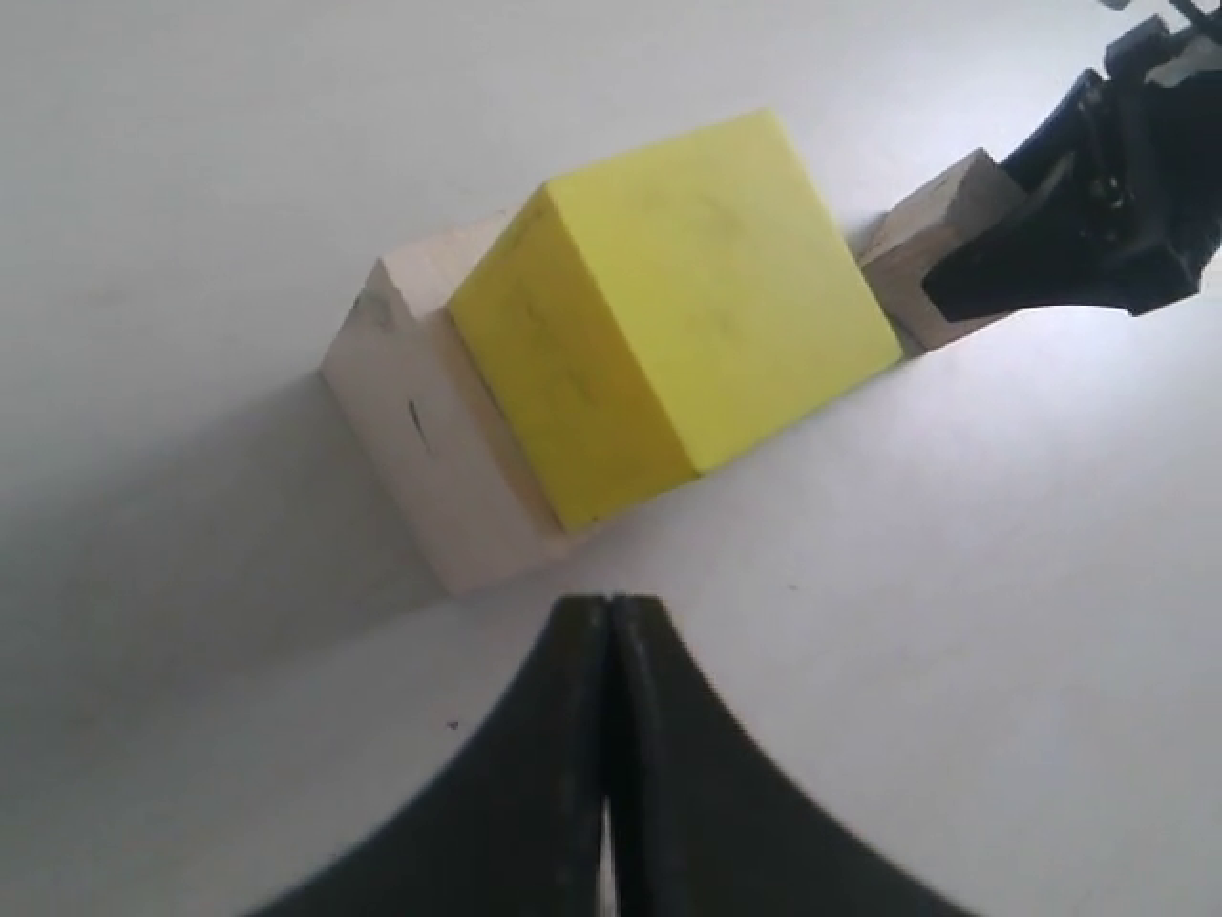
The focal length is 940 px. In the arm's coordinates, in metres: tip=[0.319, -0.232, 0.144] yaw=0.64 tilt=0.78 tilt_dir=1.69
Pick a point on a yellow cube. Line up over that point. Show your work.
Yellow cube: at (673, 304)
Going straight down, the gripper lands at: (348, 685)
Offset right in the image ~ 0.025 m
Offset up in the image ~ 0.065 m
Image right, in the arm's axes = (cos(yaw), sin(yaw)) = (cos(0.64), sin(0.64)) = (0.802, 0.597)
Image up, in the arm's axes = (-sin(yaw), cos(yaw)) = (-0.597, 0.802)
Move = offset right * image right + offset up * image up = 0.025 * (0.802, 0.597) + 0.065 * (-0.597, 0.802) = (-0.019, 0.067) m
New position = tip + move = (0.319, -0.232) + (-0.019, 0.067) = (0.300, -0.165) m
Length of the move = sqrt((-0.019)**2 + 0.067**2) = 0.070 m
Lined up already (within 0.02 m)? 0.070 >= 0.02, so no
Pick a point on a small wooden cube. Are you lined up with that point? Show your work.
Small wooden cube: at (405, 381)
Going straight down, the gripper lands at: (348, 685)
Offset right in the image ~ -0.003 m
Offset up in the image ~ 0.072 m
Image right, in the arm's axes = (cos(yaw), sin(yaw)) = (cos(0.64), sin(0.64)) = (0.802, 0.597)
Image up, in the arm's axes = (-sin(yaw), cos(yaw)) = (-0.597, 0.802)
Move = offset right * image right + offset up * image up = -0.003 * (0.802, 0.597) + 0.072 * (-0.597, 0.802) = (-0.045, 0.056) m
New position = tip + move = (0.319, -0.232) + (-0.045, 0.056) = (0.274, -0.176) m
Length of the move = sqrt((-0.045)**2 + 0.056**2) = 0.072 m
Lined up (within 0.02 m)? 0.072 >= 0.02, so no
